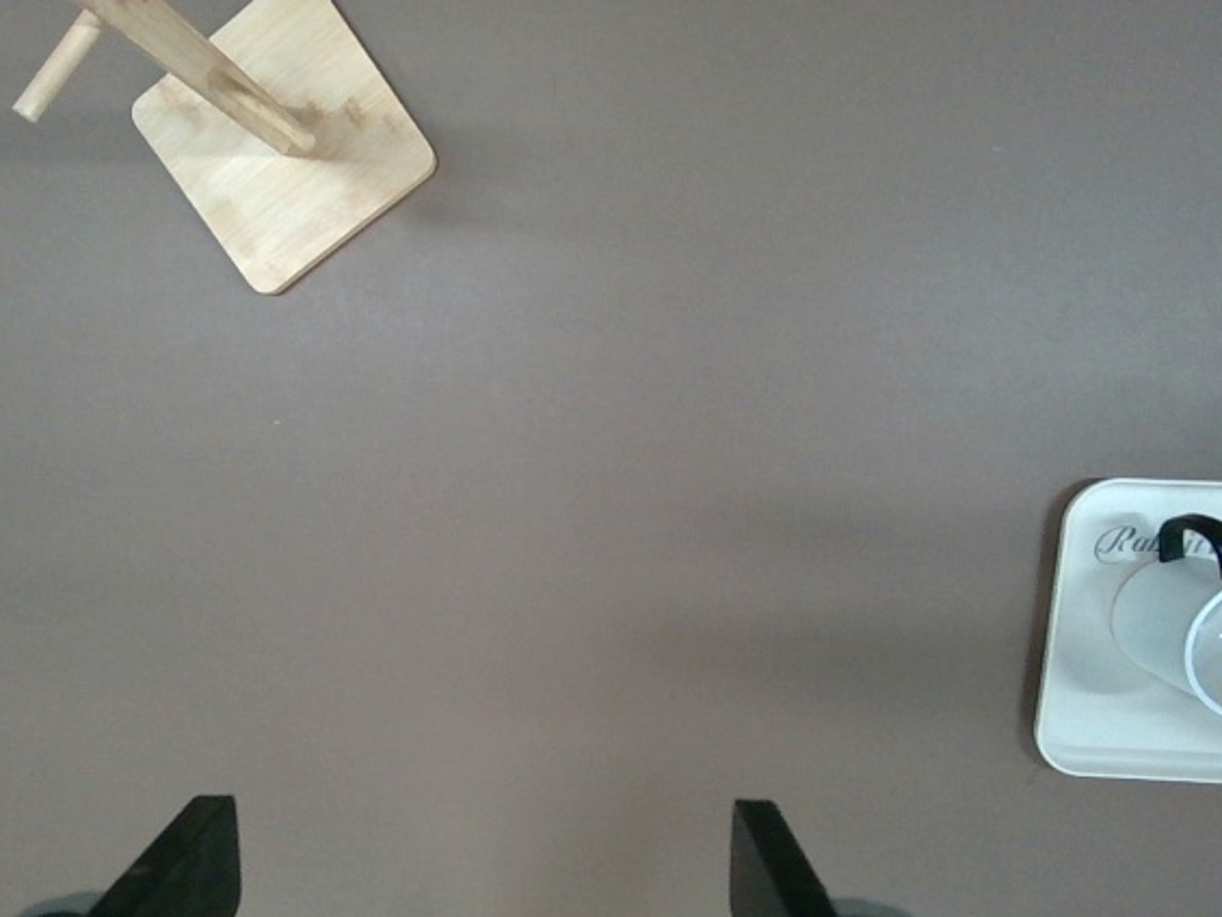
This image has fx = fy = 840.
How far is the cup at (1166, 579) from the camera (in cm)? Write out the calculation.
Actual span ~ 11.1 cm
Opposite edges: (1166, 522), (1166, 682)
Apparent span = 682 - 522 = 160 px
Depth = focal length * actual span / apparent span = 840 * 11.1 / 160 = 58.3 cm
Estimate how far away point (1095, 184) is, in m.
0.56
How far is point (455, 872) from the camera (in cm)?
67.2
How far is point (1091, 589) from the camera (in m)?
0.60
